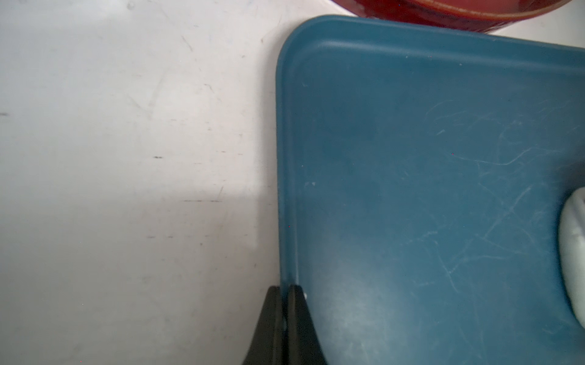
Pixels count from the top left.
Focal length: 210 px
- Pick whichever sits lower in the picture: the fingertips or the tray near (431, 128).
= the fingertips
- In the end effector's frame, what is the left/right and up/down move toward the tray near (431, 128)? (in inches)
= right: 3.2 and up: 2.3
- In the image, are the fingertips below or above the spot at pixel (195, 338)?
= above
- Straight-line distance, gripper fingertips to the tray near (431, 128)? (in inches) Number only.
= 4.5
